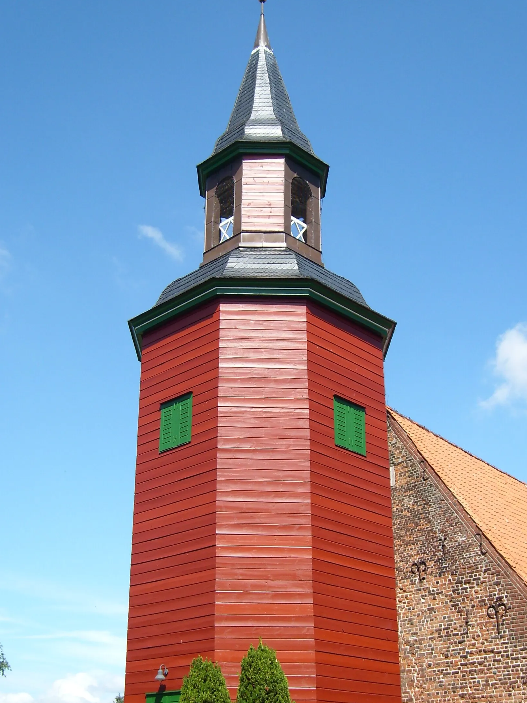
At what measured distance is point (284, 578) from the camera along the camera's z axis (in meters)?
15.1

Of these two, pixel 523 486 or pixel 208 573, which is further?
pixel 523 486

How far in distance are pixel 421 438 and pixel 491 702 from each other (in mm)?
7474

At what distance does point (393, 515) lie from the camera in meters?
22.5

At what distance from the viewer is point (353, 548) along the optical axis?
16394 millimetres

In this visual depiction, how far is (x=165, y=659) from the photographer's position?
51.0 feet

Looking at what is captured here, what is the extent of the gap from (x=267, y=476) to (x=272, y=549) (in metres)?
1.37

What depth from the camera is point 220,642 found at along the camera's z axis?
1457cm

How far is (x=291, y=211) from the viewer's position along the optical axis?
780 inches

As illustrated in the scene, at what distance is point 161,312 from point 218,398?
3.03 meters

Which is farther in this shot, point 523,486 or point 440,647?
point 523,486

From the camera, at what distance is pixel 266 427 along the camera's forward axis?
53.6ft

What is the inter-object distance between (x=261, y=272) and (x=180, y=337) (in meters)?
2.20

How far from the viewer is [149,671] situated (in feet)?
51.9

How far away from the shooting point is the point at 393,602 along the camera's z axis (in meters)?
16.9

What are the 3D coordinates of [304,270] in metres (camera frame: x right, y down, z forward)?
(0.86, -1.69, 17.95)

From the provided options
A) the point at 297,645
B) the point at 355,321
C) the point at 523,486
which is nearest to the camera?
the point at 297,645

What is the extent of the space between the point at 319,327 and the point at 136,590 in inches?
251

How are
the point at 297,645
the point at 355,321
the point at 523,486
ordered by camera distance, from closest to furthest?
the point at 297,645 < the point at 355,321 < the point at 523,486

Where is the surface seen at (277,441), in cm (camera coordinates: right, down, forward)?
(27, 170, 1623)

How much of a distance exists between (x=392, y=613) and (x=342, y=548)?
6.47 feet

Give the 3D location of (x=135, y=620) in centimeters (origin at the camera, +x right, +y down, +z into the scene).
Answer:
(-247, 519, 1647)

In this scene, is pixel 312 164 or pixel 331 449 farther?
pixel 312 164
